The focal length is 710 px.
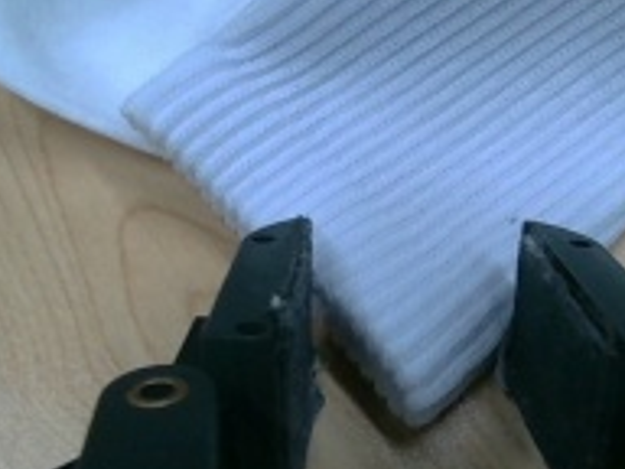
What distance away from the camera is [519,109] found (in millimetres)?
113

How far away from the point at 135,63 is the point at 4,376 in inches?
2.20

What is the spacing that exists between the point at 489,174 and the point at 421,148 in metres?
0.011

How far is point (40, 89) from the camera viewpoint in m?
0.131

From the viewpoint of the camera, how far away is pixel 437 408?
10.1cm

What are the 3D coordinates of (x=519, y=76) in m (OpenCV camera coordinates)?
(0.034, -0.026, 0.115)

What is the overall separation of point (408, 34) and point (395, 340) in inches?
2.01

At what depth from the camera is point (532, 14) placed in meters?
0.114

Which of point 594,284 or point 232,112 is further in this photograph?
point 232,112

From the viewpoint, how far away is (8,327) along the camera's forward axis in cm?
11.7

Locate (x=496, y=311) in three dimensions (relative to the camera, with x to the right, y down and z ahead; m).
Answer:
(0.025, 0.010, 0.095)

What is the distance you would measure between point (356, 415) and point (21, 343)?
0.055 meters

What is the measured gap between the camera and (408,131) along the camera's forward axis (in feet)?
0.365

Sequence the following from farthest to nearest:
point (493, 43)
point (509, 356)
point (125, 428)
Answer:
point (493, 43)
point (509, 356)
point (125, 428)

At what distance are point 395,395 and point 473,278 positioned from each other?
0.020 meters

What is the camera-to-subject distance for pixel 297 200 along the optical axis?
10.3 cm

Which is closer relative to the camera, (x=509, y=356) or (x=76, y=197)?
(x=509, y=356)

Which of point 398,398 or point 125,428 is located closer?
point 125,428

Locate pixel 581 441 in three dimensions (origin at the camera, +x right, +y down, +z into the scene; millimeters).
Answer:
(28, 22, 72)

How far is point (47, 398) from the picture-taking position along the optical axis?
0.362ft

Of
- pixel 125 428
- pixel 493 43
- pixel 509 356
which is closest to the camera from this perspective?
pixel 125 428

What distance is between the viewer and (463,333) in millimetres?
93

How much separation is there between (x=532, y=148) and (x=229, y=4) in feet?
0.200
